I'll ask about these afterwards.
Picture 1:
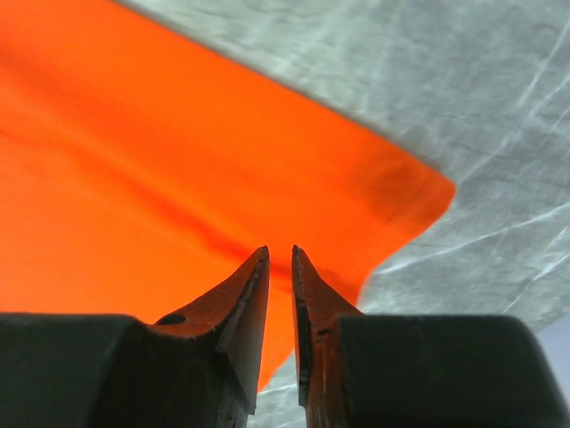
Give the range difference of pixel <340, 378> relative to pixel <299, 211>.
-16.7cm

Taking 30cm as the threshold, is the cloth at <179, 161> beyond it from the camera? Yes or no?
No

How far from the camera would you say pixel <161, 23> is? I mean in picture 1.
14.1cm

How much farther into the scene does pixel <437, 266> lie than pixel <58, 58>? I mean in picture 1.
8.9cm

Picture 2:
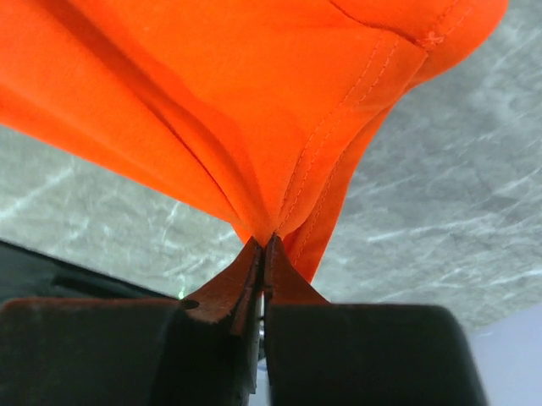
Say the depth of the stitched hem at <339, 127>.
15.8cm

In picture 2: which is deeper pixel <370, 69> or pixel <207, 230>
Pixel <207, 230>

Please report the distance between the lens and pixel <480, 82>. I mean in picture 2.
15.4cm

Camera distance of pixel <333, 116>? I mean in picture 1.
16.8cm

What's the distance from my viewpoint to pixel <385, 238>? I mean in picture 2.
22.7cm

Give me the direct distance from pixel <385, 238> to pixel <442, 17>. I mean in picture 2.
13.7cm

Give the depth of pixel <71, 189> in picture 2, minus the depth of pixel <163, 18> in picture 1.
5.0cm

